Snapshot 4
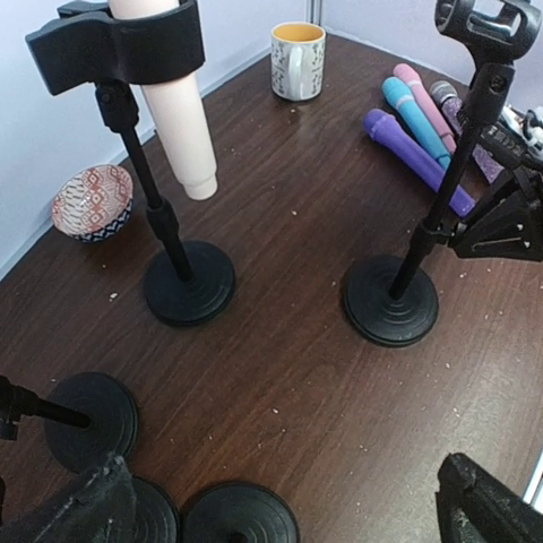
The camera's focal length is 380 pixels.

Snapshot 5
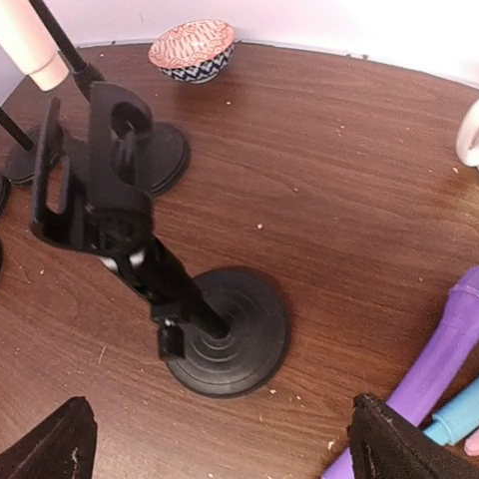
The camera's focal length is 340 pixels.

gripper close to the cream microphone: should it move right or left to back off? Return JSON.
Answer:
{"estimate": "right"}
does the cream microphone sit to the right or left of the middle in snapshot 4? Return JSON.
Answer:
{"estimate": "left"}
